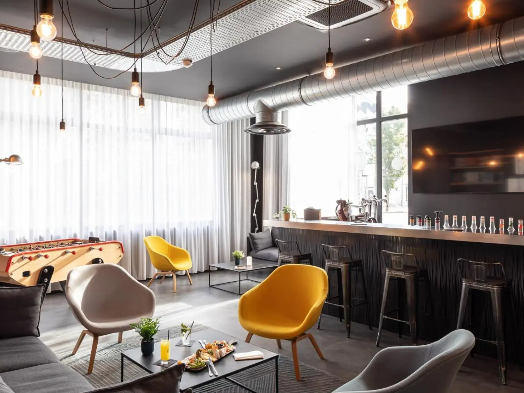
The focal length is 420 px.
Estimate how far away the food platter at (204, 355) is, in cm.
279.7
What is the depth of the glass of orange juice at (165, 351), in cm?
275.6
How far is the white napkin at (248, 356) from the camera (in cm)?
283.4
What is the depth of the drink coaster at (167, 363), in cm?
272.7
